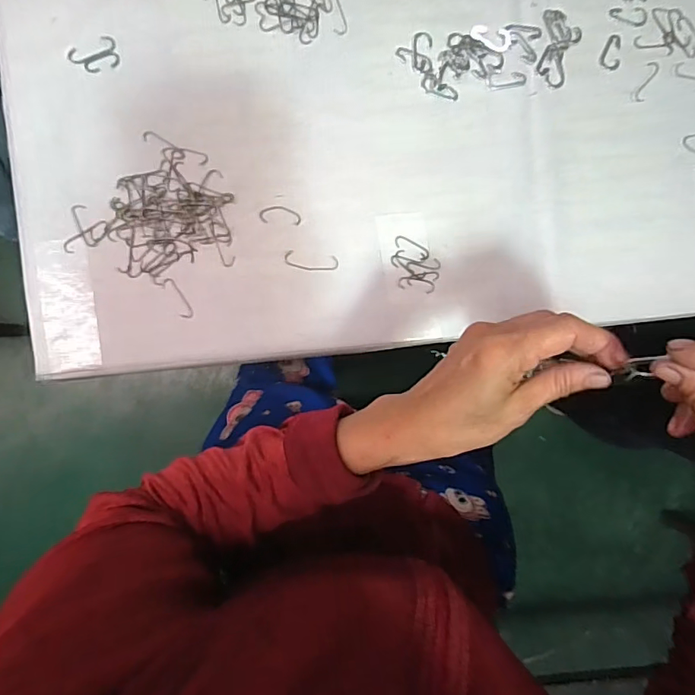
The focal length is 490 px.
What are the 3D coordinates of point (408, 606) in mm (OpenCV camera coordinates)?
(35, 147, 277)

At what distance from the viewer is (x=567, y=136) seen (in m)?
0.460

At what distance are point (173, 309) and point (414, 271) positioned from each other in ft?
0.748

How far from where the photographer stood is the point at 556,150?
461 mm

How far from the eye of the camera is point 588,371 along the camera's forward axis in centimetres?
27.0

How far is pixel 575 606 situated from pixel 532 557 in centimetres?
15.7

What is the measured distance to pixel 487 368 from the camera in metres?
0.258

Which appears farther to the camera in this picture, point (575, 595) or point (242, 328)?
point (575, 595)

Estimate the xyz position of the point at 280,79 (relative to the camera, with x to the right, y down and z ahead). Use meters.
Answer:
(-0.062, -0.247, 0.450)

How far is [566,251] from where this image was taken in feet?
1.527

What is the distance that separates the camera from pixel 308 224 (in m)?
0.454

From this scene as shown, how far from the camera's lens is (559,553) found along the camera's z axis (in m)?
1.325

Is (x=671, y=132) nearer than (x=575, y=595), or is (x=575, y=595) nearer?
(x=671, y=132)

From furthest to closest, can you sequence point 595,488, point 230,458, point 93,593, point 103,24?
point 595,488
point 103,24
point 230,458
point 93,593

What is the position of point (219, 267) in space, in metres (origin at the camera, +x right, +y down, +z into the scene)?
(-0.119, -0.074, 0.451)

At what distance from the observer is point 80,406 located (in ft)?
4.034

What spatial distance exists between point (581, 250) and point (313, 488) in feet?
1.129

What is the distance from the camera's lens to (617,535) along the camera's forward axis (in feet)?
4.302

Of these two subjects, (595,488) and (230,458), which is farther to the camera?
(595,488)

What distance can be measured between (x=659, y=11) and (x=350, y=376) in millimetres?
528

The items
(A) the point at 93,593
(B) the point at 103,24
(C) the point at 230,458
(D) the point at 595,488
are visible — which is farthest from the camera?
(D) the point at 595,488

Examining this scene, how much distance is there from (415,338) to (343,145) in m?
0.192

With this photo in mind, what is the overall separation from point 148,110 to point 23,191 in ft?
0.444
